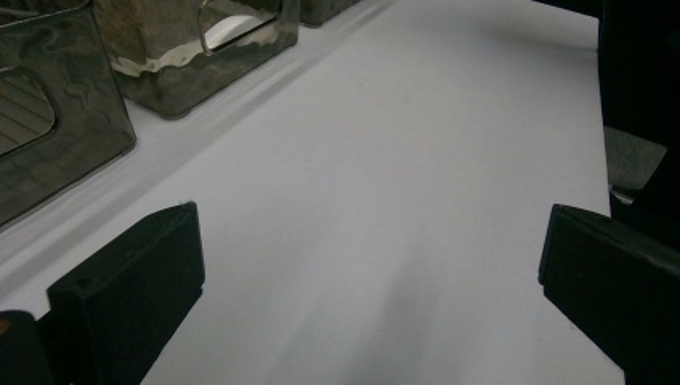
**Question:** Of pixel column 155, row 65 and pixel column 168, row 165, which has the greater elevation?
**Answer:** Pixel column 155, row 65 is higher.

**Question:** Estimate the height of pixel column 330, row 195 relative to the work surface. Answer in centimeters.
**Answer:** Its height is 0.0 centimetres.

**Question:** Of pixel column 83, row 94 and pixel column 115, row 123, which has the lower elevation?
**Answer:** It's pixel column 115, row 123.

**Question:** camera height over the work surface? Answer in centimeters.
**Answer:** It's 14.5 centimetres up.

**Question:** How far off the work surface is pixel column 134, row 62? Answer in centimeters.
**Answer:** It's 3.7 centimetres up.

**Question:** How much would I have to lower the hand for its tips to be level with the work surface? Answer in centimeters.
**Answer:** The tips are 5.7 centimetres up.

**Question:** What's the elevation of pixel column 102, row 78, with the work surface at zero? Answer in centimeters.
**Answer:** It's 4.6 centimetres up.

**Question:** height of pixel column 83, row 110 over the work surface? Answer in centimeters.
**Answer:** Its height is 3.6 centimetres.

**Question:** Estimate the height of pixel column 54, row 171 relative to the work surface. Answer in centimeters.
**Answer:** It's 1.5 centimetres up.

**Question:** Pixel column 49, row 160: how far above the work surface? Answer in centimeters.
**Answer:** It's 2.1 centimetres up.

